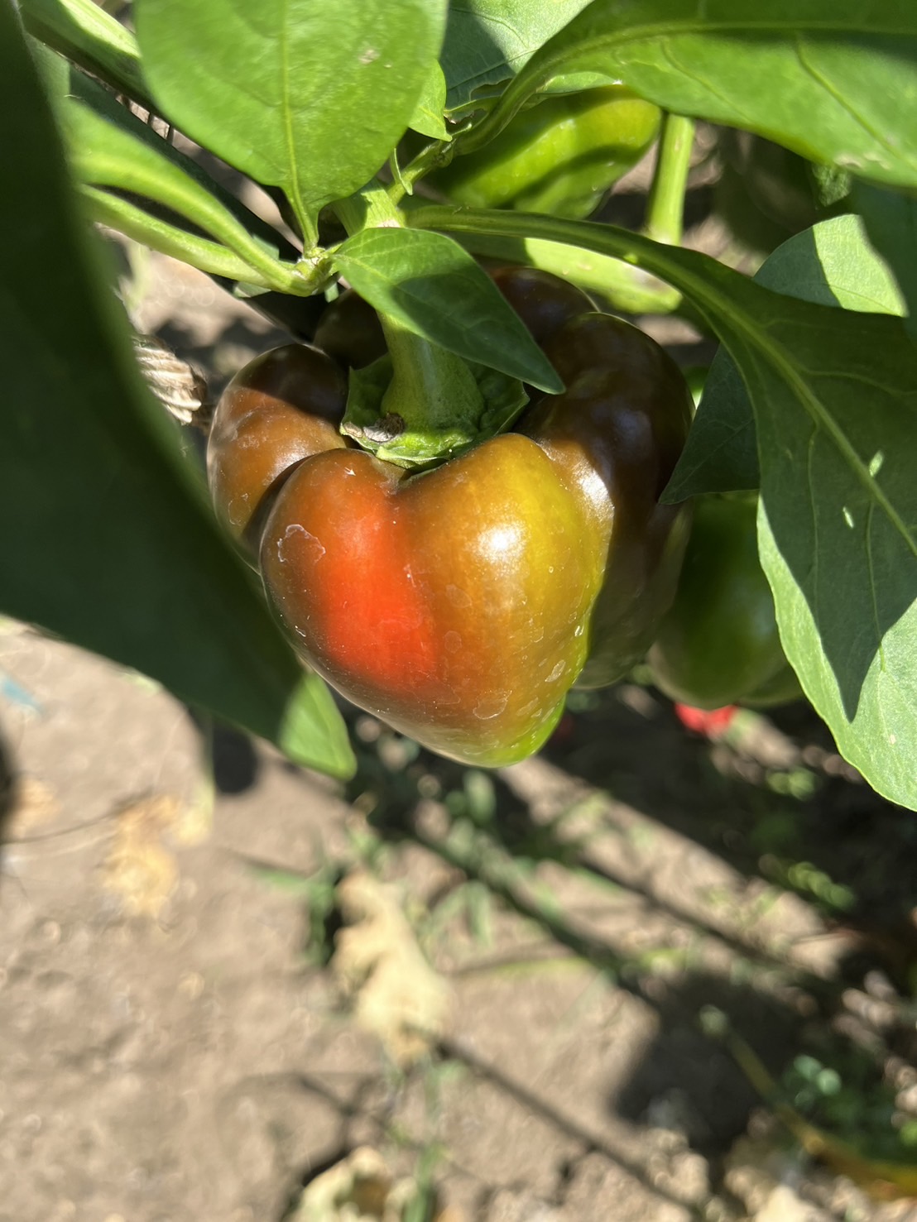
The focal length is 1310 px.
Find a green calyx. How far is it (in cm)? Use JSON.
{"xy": [429, 415], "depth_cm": 24.0}
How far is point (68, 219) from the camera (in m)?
0.125
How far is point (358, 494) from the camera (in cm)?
22.7
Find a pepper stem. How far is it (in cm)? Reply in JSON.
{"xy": [415, 359], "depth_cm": 23.5}
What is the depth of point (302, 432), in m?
0.246
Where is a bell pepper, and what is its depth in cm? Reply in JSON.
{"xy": [468, 532], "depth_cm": 21.7}
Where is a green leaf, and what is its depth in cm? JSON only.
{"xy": [727, 396], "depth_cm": 21.9}
